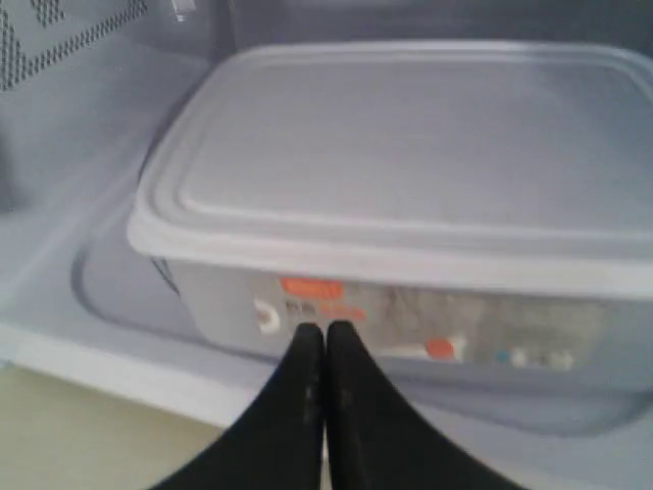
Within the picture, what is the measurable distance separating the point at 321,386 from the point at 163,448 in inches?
6.49

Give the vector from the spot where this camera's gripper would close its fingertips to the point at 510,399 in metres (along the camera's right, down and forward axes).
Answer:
(0.065, 0.029, 0.054)

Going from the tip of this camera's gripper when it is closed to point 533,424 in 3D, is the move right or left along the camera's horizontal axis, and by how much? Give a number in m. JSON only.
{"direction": "right", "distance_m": 0.070}

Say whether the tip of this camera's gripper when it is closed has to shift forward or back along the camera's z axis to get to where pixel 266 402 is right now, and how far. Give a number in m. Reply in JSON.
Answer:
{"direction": "back", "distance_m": 0.039}

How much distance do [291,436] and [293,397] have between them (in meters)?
0.012

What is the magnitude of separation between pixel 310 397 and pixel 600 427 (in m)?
0.128

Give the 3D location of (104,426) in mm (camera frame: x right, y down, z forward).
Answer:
(-102, 94, 235)

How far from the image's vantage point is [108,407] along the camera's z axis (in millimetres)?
242

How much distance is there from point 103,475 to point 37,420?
5.0 cm

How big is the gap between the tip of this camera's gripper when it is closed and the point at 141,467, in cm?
14.5

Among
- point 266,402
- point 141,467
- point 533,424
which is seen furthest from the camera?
point 141,467

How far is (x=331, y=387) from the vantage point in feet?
0.317

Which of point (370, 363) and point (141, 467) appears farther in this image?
point (141, 467)

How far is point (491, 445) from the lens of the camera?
0.549ft

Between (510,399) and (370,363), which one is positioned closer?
(370,363)

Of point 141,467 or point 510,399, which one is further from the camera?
point 141,467

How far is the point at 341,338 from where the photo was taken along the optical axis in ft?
0.345

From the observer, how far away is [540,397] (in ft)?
0.570

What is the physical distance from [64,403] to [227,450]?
218 millimetres

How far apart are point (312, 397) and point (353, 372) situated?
10 mm

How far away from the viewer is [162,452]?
0.731 feet

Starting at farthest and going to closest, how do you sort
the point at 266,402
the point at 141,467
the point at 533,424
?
the point at 141,467 > the point at 533,424 > the point at 266,402

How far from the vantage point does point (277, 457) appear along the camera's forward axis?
66 mm

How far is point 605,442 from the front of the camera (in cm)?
16.1

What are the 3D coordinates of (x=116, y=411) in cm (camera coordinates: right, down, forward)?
(-9.8, 8.9, 24.0)

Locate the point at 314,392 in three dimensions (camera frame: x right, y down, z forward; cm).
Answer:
(-0.2, 2.9, 8.6)

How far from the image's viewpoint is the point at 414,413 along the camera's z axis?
0.259 ft
